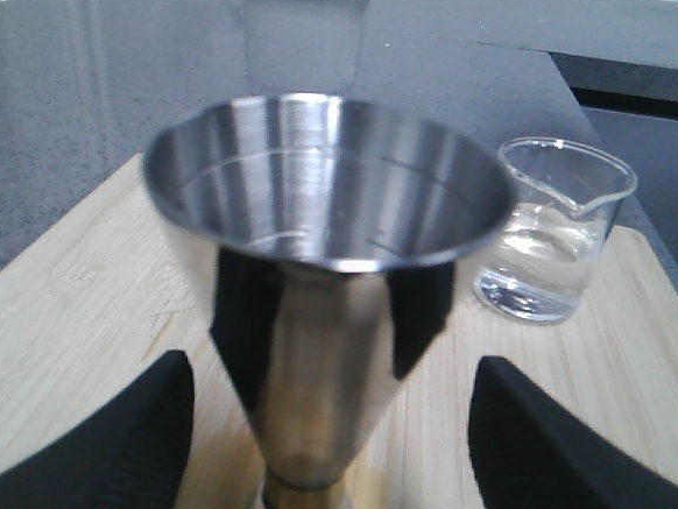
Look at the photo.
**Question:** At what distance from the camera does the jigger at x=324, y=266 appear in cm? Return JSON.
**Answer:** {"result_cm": 5.6}

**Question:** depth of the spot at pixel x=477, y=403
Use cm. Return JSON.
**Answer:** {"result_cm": 11.3}

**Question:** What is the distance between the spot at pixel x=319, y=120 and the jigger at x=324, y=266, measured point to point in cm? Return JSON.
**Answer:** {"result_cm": 4.0}

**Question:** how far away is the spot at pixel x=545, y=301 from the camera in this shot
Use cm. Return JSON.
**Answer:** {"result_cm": 22.8}

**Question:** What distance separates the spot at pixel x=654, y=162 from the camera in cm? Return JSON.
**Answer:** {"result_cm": 77.4}

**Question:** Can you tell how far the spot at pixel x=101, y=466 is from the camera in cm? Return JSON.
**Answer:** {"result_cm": 7.4}

